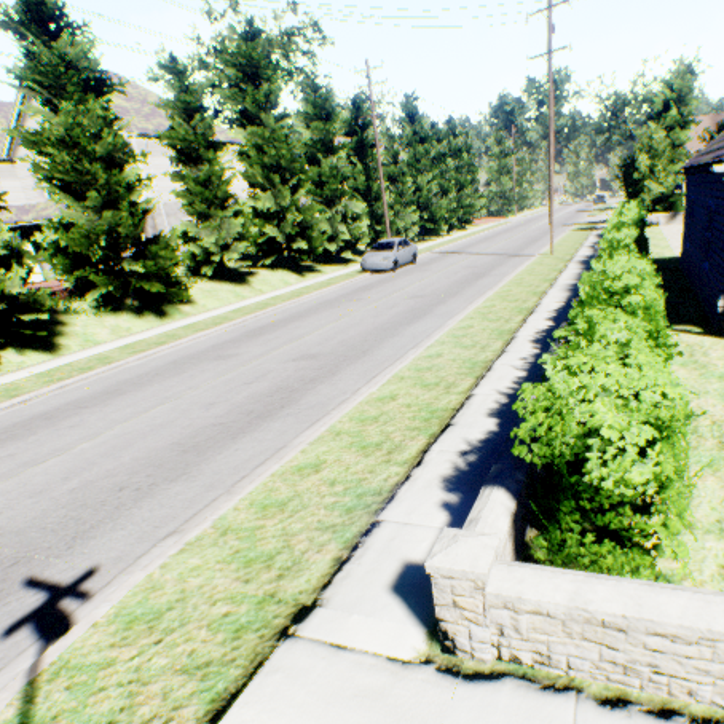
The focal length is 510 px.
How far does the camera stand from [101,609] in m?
4.92

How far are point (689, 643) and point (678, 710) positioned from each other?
1.68 feet

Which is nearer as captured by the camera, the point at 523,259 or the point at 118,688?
the point at 118,688

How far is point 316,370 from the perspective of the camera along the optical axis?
1222 cm

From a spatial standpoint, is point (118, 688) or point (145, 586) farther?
point (145, 586)

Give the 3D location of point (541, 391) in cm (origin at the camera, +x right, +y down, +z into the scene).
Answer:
(157, 26, 427)

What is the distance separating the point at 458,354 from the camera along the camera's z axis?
11.4 meters

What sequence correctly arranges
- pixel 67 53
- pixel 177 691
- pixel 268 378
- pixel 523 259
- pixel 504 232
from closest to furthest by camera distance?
pixel 177 691
pixel 268 378
pixel 67 53
pixel 523 259
pixel 504 232

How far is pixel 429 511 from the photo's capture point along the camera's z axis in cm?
559

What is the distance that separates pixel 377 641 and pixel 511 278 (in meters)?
19.1

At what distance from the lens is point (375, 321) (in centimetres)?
1682

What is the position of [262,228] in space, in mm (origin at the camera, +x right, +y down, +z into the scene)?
(-5083, -6892, 28910)

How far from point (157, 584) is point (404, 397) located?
5227mm

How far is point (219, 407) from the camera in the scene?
1063 centimetres

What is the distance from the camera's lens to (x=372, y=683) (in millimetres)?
3526

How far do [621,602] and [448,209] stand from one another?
55191mm

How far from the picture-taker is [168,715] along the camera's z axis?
11.9 ft

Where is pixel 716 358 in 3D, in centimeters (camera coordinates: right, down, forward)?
(678, -8, 909)

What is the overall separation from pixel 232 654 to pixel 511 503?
104 inches

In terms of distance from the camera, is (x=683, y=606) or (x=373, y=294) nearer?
(x=683, y=606)

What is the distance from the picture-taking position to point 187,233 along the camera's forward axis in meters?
25.6

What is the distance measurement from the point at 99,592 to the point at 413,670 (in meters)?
3.57

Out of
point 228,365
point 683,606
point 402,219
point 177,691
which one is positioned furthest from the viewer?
point 402,219
